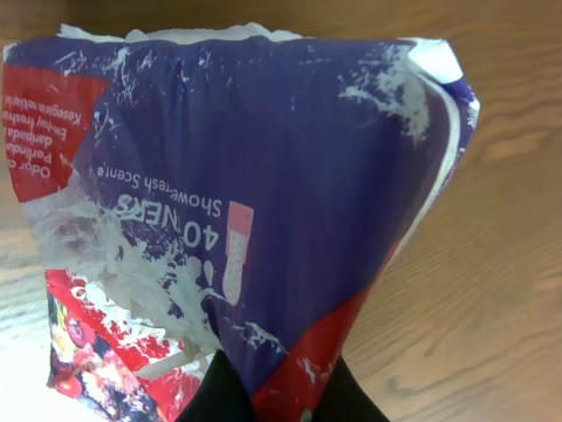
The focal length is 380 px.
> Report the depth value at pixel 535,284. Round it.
About 46 cm from the camera.
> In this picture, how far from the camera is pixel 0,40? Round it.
Looks like 17 cm.
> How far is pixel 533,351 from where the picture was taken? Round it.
Roughly 49 cm from the viewpoint.
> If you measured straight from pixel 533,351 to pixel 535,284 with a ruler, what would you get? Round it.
roughly 9 cm
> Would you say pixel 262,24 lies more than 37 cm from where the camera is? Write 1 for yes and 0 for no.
0
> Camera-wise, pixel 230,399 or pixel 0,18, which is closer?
Pixel 230,399 is closest.
